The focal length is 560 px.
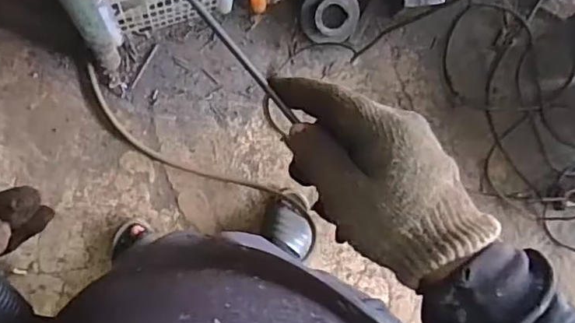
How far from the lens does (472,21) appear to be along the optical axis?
1.348 m

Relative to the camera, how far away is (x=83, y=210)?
120.7cm

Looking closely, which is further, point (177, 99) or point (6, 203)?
point (177, 99)

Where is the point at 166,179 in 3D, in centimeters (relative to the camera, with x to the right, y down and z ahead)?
(-27.4, 4.0, 124.4)

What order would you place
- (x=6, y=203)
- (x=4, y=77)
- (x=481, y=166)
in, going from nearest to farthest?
(x=6, y=203), (x=4, y=77), (x=481, y=166)

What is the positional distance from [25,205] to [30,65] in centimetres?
99.1

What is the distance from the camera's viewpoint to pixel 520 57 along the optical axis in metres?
1.369

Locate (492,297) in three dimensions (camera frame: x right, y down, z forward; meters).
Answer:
(0.110, 0.073, 0.306)

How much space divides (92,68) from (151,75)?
12.9 centimetres

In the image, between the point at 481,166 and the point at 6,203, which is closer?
the point at 6,203

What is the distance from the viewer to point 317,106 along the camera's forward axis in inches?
13.04

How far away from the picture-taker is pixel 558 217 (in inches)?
54.03

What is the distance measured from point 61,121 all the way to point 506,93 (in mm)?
1046

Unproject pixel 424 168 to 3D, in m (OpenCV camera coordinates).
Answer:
(0.075, 0.004, 0.311)

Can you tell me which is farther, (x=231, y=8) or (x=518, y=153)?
(x=518, y=153)

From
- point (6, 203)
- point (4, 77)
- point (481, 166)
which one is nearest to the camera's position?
point (6, 203)

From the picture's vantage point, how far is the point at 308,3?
49.39 inches

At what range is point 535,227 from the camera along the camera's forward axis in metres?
1.378

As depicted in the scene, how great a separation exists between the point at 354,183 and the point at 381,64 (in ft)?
3.512

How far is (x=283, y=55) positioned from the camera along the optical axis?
129.4cm

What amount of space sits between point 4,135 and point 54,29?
255 mm

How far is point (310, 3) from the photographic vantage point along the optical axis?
1.254m

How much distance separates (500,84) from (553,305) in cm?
115.8
